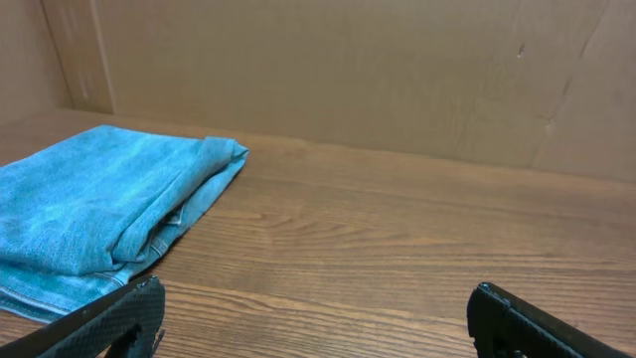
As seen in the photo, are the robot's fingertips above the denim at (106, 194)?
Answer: no
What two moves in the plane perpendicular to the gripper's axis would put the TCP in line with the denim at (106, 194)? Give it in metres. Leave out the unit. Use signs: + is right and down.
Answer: (-0.225, 0.091)
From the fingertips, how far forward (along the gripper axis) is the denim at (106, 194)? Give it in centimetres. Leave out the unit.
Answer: 22.7
